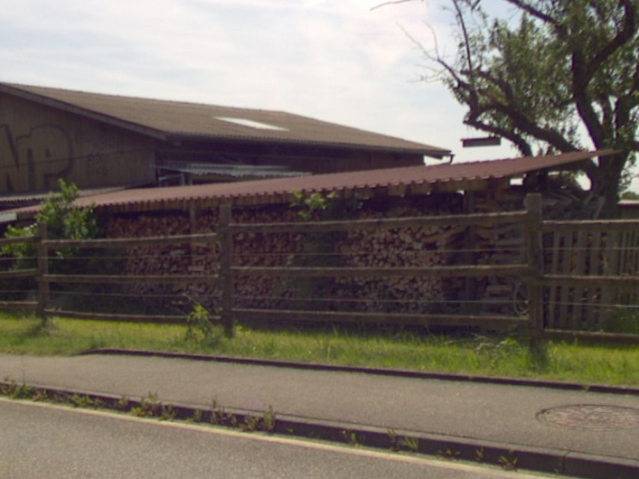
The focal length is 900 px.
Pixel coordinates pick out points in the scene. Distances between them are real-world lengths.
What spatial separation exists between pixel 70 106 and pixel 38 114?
4.10 feet

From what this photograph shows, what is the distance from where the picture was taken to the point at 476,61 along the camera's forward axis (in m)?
22.1

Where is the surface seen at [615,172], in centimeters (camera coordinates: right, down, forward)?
(605, -134, 1908)

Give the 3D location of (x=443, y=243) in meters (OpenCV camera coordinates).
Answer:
(1.75, 0.06, 13.10)

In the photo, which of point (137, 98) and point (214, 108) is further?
point (214, 108)

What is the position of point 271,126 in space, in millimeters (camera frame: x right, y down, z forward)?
(-1747, -3896, 32030)

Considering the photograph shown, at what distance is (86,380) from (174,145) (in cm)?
1620

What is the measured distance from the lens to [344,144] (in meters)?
30.1

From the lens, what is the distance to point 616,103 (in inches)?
769

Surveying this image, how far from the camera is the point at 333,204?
556 inches

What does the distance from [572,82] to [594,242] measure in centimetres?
827

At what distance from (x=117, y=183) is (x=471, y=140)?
1048cm

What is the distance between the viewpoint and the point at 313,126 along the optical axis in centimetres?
3523

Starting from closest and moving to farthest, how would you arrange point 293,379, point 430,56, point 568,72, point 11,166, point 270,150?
point 293,379
point 430,56
point 568,72
point 270,150
point 11,166

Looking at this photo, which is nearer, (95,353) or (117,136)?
(95,353)

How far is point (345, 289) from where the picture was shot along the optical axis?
14.4m

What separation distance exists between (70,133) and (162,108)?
5.18m

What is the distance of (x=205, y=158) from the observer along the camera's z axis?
26.6m

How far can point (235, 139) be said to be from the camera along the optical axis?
26.0 meters

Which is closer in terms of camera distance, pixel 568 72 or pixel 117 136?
pixel 568 72

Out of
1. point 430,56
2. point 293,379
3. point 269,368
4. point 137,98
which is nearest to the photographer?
point 293,379

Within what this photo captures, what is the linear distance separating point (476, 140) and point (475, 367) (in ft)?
46.6

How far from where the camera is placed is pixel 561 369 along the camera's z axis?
25.6ft
